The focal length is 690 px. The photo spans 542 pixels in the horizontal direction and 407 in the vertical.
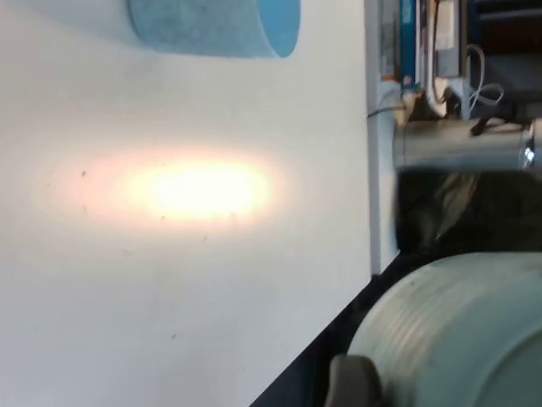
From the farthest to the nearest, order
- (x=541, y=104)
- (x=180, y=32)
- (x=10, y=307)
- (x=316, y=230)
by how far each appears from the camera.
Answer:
(x=541, y=104) > (x=316, y=230) > (x=180, y=32) > (x=10, y=307)

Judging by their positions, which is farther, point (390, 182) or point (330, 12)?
point (390, 182)

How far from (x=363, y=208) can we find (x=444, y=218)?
13.09 inches

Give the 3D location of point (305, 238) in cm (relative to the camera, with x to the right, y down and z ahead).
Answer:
(3.6, 3.7, 74.1)

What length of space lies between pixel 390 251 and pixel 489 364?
107.2cm

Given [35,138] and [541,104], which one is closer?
[35,138]

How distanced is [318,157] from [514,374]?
27.77 inches

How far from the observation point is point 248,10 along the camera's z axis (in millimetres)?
391

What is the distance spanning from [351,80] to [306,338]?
359 millimetres

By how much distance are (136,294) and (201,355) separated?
10.5 cm

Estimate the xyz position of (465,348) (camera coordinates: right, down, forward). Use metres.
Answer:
(0.026, 0.020, 0.092)

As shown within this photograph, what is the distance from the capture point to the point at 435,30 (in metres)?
1.058

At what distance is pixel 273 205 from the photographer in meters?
0.658

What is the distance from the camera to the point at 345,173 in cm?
89.3

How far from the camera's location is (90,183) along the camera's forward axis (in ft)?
1.285

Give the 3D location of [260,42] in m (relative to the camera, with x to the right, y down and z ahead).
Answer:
(-0.006, -0.092, 0.404)

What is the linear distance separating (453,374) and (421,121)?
3.665 ft

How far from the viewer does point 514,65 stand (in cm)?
264.6

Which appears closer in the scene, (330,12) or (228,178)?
(228,178)

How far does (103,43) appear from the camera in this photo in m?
0.406

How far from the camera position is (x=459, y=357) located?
0.092 m

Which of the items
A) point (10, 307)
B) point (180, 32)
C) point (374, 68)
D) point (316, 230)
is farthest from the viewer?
point (374, 68)

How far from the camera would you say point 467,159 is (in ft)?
3.670
